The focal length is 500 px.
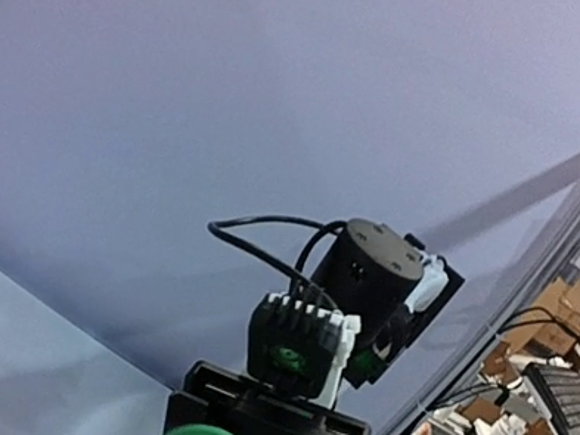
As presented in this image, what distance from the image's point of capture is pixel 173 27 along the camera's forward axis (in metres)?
0.717

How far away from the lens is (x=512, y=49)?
68.9 cm

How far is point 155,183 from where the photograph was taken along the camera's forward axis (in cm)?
77.2

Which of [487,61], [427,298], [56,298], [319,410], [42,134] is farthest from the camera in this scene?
[56,298]

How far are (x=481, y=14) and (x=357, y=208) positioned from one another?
35.8cm

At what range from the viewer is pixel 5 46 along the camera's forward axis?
73.4cm

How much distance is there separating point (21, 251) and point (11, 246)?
0.024 meters

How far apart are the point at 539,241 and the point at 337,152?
0.363 meters

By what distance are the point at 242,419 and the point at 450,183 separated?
60.4cm

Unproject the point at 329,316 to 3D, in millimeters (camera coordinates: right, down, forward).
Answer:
(16, 39, 194)

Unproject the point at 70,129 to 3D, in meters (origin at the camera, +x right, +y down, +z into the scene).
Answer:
(-0.357, -0.149, 0.761)

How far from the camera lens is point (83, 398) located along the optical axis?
0.644 meters

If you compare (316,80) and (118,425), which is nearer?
(118,425)

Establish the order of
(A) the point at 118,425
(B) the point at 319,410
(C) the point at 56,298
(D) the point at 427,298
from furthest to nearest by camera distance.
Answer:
(C) the point at 56,298 > (A) the point at 118,425 > (D) the point at 427,298 > (B) the point at 319,410

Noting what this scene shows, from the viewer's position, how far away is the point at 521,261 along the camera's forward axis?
30.14 inches

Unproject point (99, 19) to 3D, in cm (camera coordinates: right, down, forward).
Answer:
(-29.6, -31.9, 71.9)

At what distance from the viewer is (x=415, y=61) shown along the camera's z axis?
27.81 inches

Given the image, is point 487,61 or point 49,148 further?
point 49,148

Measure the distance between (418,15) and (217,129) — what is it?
1.140 feet

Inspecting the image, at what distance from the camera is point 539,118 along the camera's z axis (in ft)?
2.331

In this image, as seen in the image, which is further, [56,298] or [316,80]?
[56,298]

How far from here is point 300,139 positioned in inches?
29.29

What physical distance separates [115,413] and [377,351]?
486 mm
